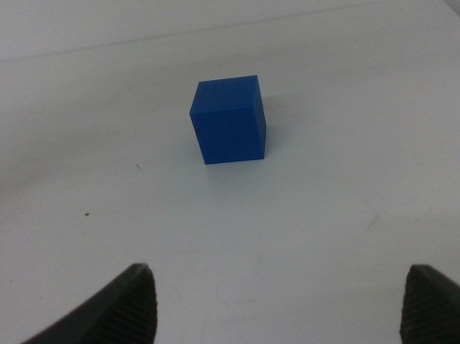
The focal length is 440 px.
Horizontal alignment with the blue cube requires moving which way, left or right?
left
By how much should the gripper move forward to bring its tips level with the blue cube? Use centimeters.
23.0
